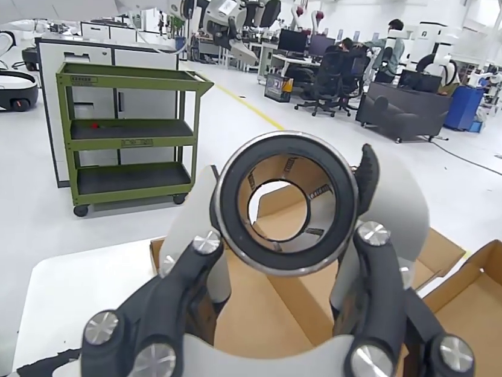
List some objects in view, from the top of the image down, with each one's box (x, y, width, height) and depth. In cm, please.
- computer monitor: [278, 30, 30, 23], 379.3 cm
- computer monitor: [308, 34, 27, 23], 377.2 cm
- white cabinet: [37, 37, 141, 150], 154.0 cm
- black office chair: [294, 51, 55, 66], 358.8 cm
- black office chair: [338, 53, 33, 64], 358.0 cm
- white desk: [270, 53, 50, 25], 384.2 cm
- green utility cart: [57, 62, 156, 155], 137.5 cm
- computer monitor: [398, 70, 44, 23], 305.2 cm

